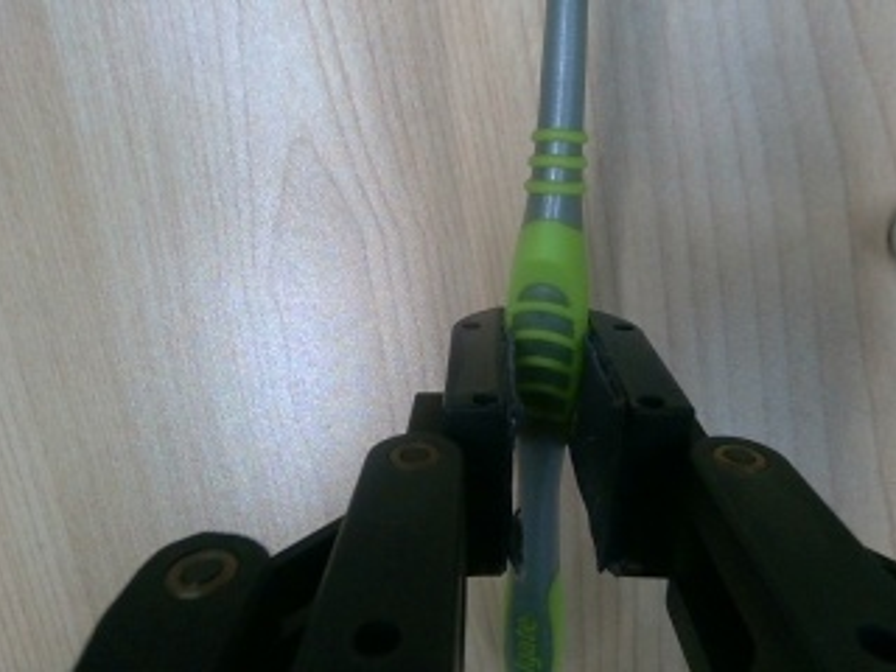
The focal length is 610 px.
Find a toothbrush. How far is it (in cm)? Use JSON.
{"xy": [550, 273], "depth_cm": 9.3}
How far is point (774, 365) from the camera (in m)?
0.140
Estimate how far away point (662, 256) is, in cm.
13.5
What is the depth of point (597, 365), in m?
0.089
